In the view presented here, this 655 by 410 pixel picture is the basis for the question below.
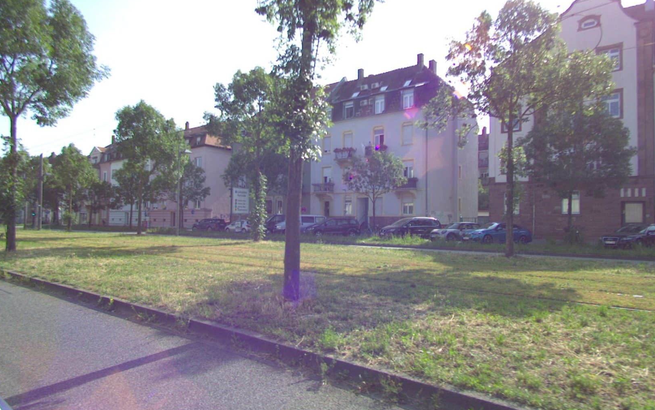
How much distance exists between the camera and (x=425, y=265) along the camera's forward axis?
472 inches

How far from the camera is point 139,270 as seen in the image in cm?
995

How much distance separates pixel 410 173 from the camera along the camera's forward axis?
40.1m

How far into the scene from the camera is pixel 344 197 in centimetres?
4405

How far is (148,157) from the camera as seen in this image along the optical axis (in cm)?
3151

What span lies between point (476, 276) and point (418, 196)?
2996cm

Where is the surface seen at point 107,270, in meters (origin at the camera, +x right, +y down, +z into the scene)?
(-5.63, 1.63, 10.18)

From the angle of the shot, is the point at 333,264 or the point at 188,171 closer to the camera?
the point at 333,264

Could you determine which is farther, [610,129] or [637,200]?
[637,200]

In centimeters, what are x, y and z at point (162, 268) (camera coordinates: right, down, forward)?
(-421, 157, 1017)

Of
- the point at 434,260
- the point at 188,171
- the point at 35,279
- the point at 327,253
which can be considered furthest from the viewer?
the point at 188,171

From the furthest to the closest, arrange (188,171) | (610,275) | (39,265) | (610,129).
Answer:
(188,171) > (610,129) > (39,265) > (610,275)

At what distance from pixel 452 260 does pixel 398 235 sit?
46.7 ft

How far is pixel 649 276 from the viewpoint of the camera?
393 inches

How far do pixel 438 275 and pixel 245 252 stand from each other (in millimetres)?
8982

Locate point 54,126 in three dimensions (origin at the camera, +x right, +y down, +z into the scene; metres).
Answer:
(-8.90, -2.48, 12.93)

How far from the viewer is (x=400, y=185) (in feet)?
100

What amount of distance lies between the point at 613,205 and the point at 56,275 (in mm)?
33636

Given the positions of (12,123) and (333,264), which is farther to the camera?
(12,123)

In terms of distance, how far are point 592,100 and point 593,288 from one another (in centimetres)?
796

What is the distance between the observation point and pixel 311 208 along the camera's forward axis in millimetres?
46665

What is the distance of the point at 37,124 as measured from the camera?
12.6 metres

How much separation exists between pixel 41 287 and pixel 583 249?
2329 centimetres
